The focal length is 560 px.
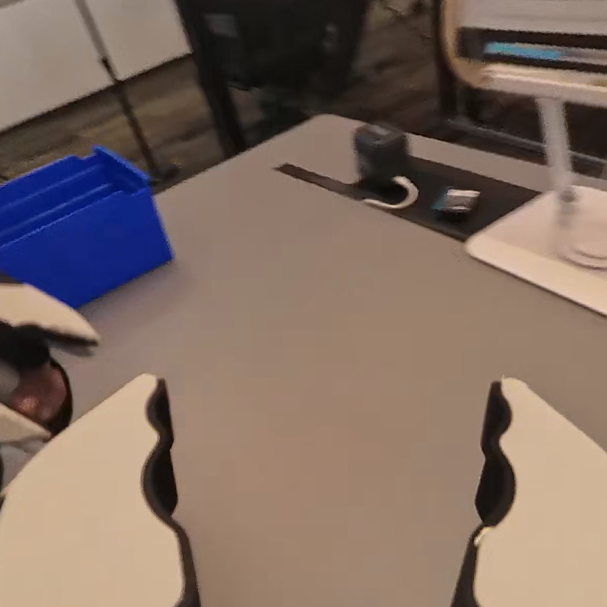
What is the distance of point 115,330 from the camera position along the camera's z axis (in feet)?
2.08

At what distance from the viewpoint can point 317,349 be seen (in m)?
0.52

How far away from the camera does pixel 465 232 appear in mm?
626

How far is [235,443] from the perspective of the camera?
1.463ft

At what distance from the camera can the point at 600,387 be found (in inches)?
15.75

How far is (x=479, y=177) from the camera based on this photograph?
0.72m
